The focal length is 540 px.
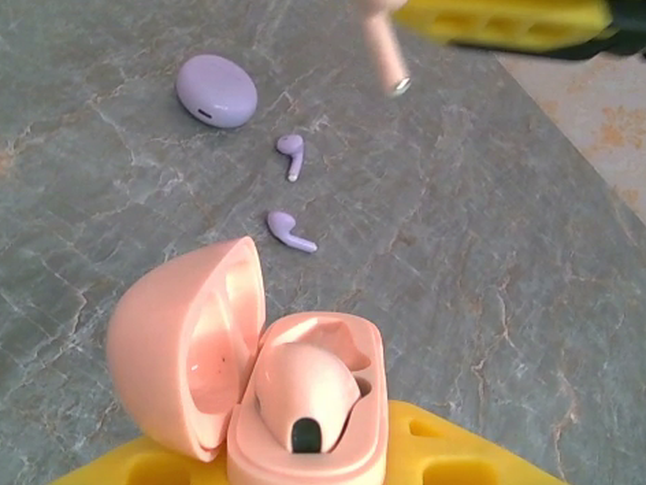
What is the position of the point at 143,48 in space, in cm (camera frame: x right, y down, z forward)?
(-11.0, -11.9, 32.3)

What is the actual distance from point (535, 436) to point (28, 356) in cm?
27.9

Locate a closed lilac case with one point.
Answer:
[214,89]

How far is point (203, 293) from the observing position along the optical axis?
0.069 meters

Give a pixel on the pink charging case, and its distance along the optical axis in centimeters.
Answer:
(308, 469), 6.0 centimeters

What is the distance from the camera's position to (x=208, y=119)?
309 millimetres

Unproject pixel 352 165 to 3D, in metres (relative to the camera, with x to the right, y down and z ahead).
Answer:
(0.020, -0.053, 0.372)

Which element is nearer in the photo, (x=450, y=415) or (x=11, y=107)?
(x=11, y=107)

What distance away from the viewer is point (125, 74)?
304mm

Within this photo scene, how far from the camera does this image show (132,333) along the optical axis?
0.210 ft

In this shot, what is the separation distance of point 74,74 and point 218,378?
0.869 ft

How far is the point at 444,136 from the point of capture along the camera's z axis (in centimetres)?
46.3

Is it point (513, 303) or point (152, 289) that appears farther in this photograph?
point (513, 303)

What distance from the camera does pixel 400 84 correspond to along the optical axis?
0.406ft

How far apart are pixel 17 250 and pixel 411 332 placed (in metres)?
0.209

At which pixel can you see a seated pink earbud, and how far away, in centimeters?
[308, 393], 6.5 centimeters

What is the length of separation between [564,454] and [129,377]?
1.099 ft

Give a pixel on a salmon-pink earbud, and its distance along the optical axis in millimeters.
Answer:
[386,33], 123 millimeters

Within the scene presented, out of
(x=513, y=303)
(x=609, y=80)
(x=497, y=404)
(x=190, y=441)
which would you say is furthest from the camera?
(x=609, y=80)

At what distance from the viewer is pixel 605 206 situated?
1.861 ft

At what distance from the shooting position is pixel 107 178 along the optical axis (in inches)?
10.25
